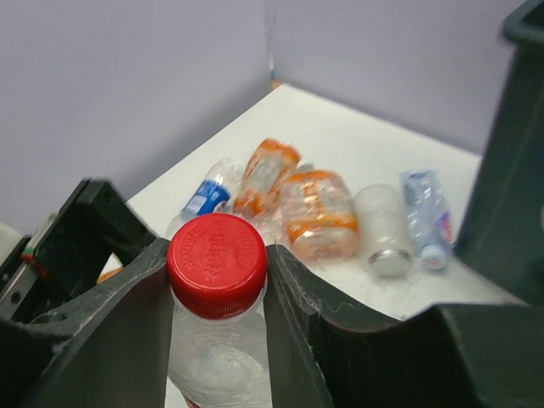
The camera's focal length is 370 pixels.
Operator: First claim: the orange bottle located at 318,208 is not nearer the camera than the red-capped bottle located at 215,252. Second claim: the red-capped bottle located at 215,252 is not nearer the camera than the orange bottle located at 318,208. Which is accurate, the first claim or the second claim?
Robot: The first claim.
Operator: If the orange bottle located at 318,208 is towed to the right on screen, is it being pulled toward the red-capped bottle located at 215,252?
Robot: No.
Operator: Picture this frame reflected across its horizontal center line. On which side of the red-capped bottle located at 215,252, right or left, does the orange bottle located at 318,208 land?
Robot: Right.
